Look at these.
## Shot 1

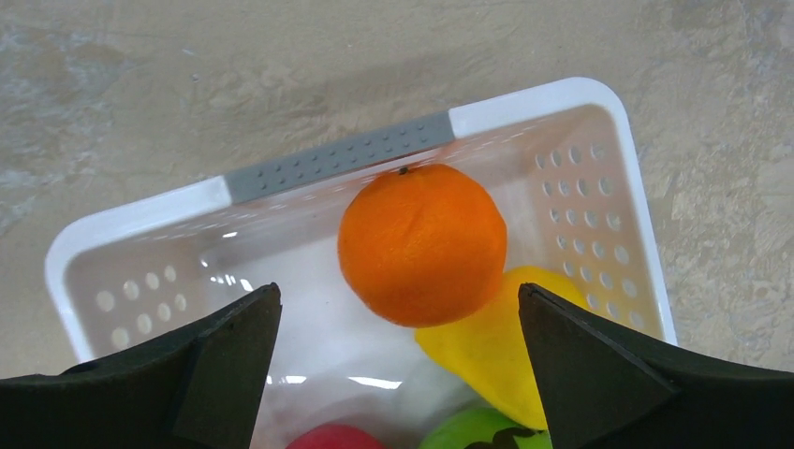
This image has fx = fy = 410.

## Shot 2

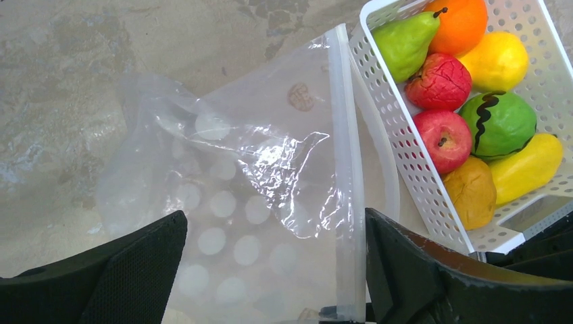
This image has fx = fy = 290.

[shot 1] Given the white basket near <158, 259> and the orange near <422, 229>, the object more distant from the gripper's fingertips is the white basket.
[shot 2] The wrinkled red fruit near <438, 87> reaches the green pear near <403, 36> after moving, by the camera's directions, 4.7 cm to the left, 4.8 cm up and 1.9 cm back.
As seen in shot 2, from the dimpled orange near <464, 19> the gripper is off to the left.
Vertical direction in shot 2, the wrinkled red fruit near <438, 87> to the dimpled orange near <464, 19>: up.
